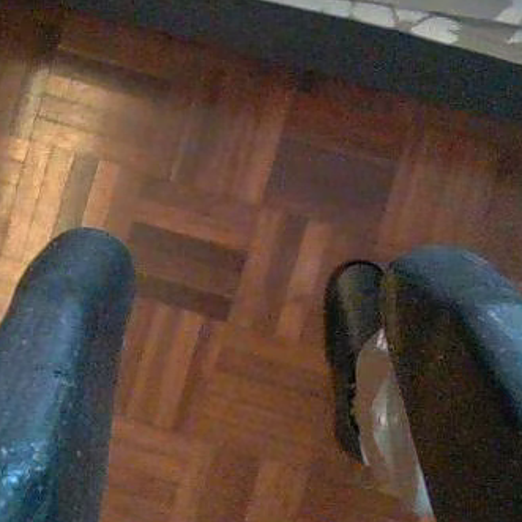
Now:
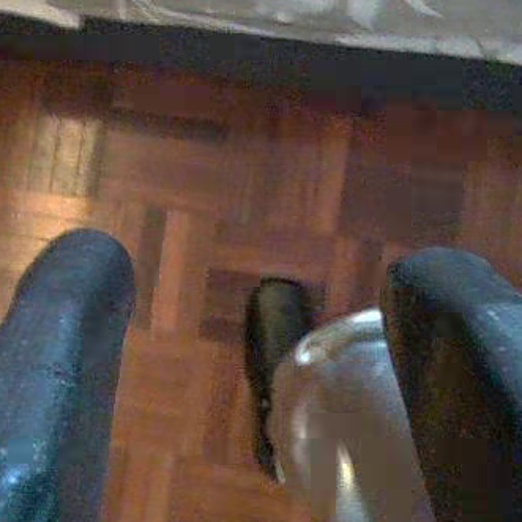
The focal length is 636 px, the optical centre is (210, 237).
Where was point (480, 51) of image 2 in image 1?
[394, 21]
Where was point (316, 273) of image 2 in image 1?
[238, 241]
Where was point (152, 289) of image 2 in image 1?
hidden
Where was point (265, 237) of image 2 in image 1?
[193, 198]
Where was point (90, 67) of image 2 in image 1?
[40, 6]
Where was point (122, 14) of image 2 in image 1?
out of view
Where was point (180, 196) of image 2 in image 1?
[114, 147]
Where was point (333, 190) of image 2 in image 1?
[265, 159]
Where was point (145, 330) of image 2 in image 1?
hidden
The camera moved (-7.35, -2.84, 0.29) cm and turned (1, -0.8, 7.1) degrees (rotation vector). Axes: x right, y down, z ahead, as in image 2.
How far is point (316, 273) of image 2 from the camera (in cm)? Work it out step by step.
Match in image 1: (238, 241)
Lens distortion: small
Without the rotation = (238, 241) rotated by (-1, 0.8, -7.1) degrees = (248, 248)
Parallax in x = 248 - 316 = -68 px
Pixels from centre = 248 - 210 = 38 px
Depth = (focal length · move right - pixels from centre · move ahead) / parallax = (636 · (-7.35) - 38 · 0.29) / (-68) = (-4674.6 - 11.02) / (-68) = -4685.62 / (-68) = 68.9 cm
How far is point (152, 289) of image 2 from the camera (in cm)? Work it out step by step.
Match in image 1: hidden, so can't triangulate
Depth by eye ≈ 69.9 cm
